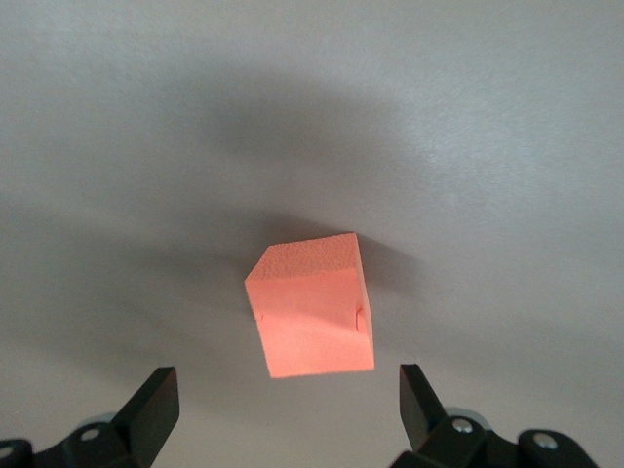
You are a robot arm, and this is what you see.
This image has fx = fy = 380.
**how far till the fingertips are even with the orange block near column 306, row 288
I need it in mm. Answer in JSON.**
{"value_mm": 31}

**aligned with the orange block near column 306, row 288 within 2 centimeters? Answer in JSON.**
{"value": false}

